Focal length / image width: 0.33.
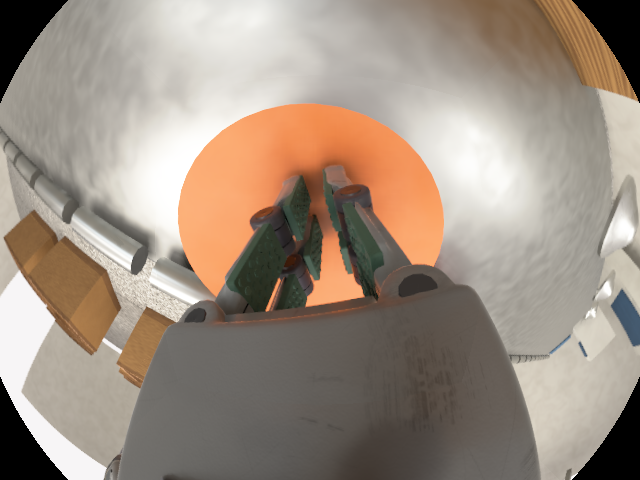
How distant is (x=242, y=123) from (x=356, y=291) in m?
0.17

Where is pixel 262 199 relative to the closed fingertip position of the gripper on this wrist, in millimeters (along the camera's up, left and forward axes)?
(14, 42, 13)

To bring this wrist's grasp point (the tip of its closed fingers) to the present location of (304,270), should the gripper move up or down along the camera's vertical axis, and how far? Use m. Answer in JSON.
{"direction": "down", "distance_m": 0.030}

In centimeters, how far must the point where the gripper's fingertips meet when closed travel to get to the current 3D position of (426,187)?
7.8

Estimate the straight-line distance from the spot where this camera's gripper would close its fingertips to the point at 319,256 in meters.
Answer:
0.02

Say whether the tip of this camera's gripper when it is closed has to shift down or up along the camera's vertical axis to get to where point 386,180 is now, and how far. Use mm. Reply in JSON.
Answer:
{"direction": "up", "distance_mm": 26}

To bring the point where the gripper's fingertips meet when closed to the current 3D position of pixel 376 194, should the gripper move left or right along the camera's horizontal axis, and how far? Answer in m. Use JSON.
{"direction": "right", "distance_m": 0.037}

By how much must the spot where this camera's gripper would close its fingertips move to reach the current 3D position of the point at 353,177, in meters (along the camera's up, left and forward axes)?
(0.027, -0.020, 0.003)

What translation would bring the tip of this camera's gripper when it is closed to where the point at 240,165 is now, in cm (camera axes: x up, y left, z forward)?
(3.6, 5.5, -0.1)

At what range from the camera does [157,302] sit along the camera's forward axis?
6.261 feet

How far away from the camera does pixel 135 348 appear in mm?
1539

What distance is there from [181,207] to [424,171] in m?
0.19

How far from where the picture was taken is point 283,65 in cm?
17.7

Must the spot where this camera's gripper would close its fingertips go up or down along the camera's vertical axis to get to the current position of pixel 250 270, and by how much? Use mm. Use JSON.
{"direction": "down", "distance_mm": 24}

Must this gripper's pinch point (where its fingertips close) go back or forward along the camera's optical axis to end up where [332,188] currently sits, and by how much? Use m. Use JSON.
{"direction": "back", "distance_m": 0.028}

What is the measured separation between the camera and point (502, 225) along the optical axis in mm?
287

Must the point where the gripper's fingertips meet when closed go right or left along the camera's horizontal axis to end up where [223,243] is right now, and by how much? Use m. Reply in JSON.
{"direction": "left", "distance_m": 0.083}

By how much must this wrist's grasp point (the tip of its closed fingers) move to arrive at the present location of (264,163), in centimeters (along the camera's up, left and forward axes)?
(3.6, 3.8, -0.2)

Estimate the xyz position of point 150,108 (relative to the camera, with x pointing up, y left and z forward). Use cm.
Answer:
(18.8, 24.3, 18.7)

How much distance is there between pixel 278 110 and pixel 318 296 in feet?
0.53
